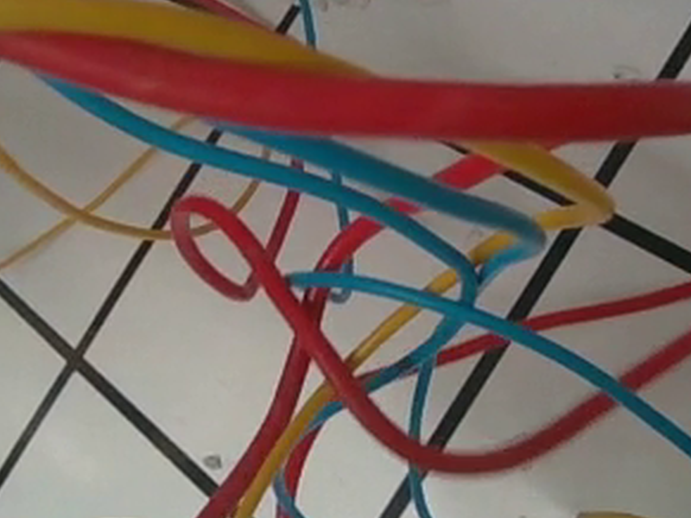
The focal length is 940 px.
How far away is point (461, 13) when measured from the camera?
0.743 ft

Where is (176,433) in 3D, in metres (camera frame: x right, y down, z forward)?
(-0.042, 0.043, 0.233)

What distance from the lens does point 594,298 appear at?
19.4 cm

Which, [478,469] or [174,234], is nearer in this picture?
[478,469]

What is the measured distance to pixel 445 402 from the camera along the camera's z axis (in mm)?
203

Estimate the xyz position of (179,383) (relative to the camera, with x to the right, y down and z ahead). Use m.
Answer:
(-0.042, 0.031, 0.237)

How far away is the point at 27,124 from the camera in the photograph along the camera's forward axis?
0.289m

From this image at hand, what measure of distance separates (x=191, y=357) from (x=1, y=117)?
0.116 metres

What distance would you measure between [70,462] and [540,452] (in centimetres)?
12.5

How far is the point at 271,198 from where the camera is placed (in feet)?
0.783

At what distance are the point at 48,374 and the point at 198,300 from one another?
0.168ft

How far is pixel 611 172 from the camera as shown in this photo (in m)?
0.199

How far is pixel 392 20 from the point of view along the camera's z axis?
0.235 metres

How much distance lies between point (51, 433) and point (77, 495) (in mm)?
20

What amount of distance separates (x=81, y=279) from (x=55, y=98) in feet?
0.205

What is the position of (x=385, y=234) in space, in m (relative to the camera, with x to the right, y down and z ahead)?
(0.009, -0.006, 0.221)

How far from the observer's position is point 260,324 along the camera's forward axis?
0.754 ft

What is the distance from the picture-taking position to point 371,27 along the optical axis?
0.238 metres

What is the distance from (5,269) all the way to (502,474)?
0.531 feet
